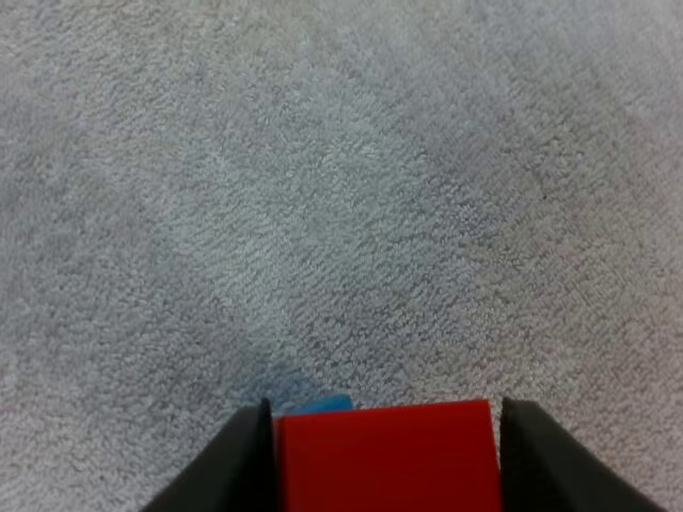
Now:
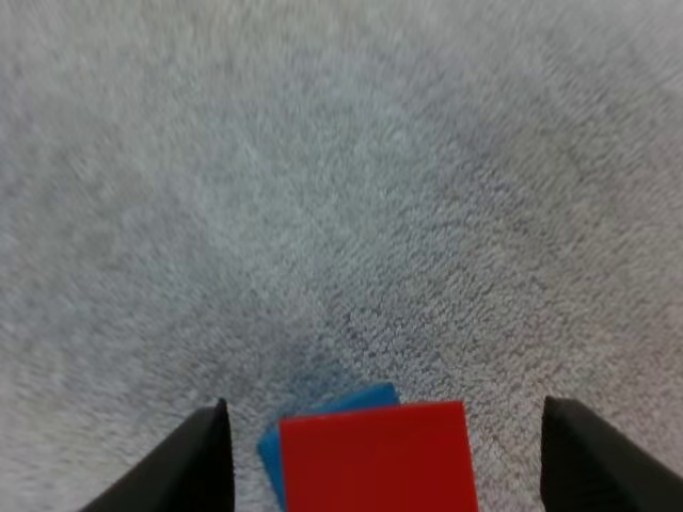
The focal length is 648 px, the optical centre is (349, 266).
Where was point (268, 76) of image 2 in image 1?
[238, 87]
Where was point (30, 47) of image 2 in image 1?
[2, 52]
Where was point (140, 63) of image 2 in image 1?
[111, 70]
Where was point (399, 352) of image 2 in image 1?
[362, 362]
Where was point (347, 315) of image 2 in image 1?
[310, 324]
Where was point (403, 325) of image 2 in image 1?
[367, 336]
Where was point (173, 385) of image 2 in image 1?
[129, 391]
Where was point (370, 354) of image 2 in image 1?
[333, 364]
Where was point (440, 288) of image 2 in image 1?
[404, 299]
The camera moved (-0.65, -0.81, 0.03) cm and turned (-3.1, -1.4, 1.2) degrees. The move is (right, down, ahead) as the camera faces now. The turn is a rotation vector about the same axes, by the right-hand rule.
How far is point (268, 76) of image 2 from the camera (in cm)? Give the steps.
Match in image 1: (238, 87)
Lens distortion: small
With the camera's turn undone = (238, 87) rotated by (3.1, 1.4, -1.2) degrees = (248, 52)
Disparity in y = 52 - 76 = -24 px
Pixels from centre = 52 - 266 = -214 px
Depth = (focal length * move down - pixels from centre * move ahead) / disparity = (648 * (-0.81) - (-214) * 0.03) / (-24) = (-524.88 - (-6.42)) / (-24) = -518.46 / (-24) = 21.6 cm
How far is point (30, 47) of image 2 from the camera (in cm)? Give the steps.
Match in image 1: (2, 52)
Lens distortion: small
With the camera's turn undone = (2, 52) rotated by (3.1, 1.4, -1.2) degrees = (11, 23)
Disparity in y = 23 - 47 = -24 px
Pixels from centre = 23 - 266 = -243 px
Depth = (focal length * move down - pixels from centre * move ahead) / disparity = (648 * (-0.81) - (-243) * 0.03) / (-24) = (-524.88 - (-7.29)) / (-24) = -517.59 / (-24) = 21.6 cm
